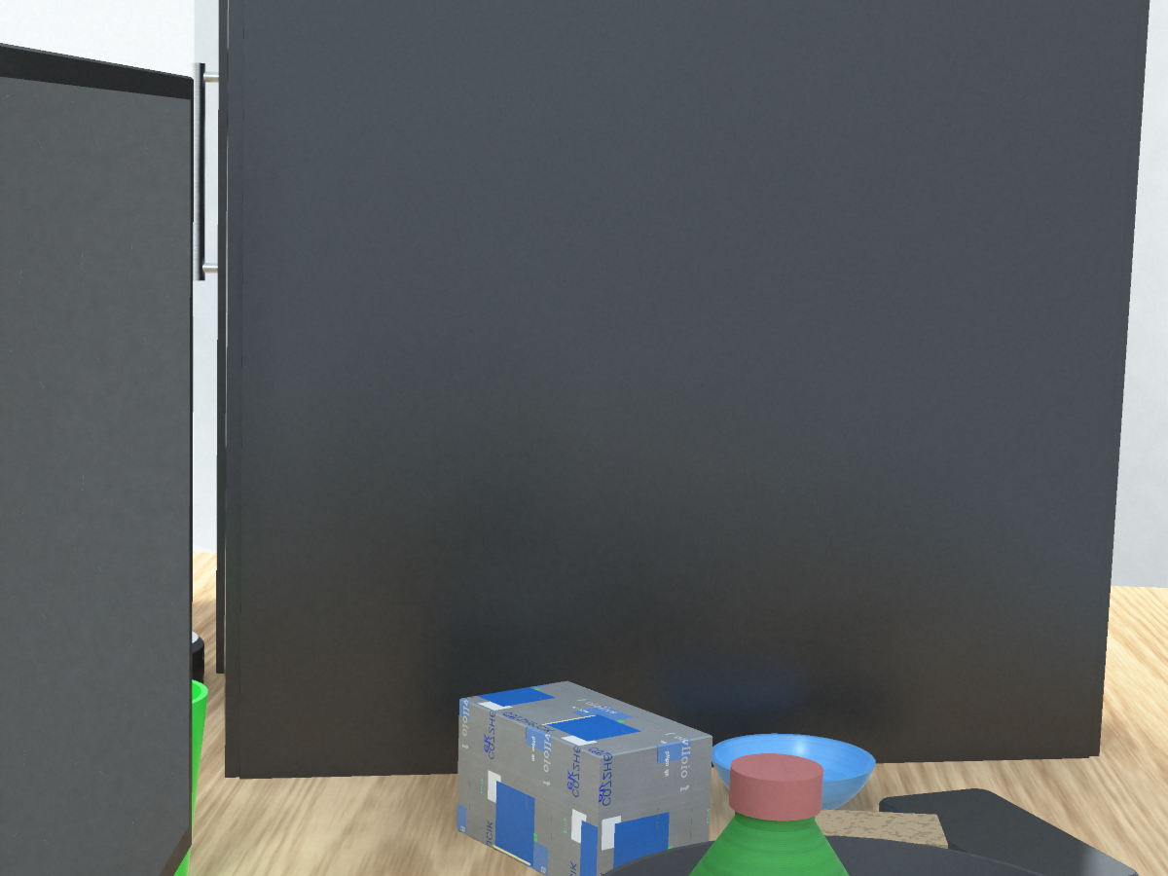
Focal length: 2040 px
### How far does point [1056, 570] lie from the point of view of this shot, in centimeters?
123.5 centimeters

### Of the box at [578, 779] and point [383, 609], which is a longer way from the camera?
Point [383, 609]

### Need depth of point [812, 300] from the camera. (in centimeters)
118.4 centimeters

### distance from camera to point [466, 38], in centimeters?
112.8 centimeters

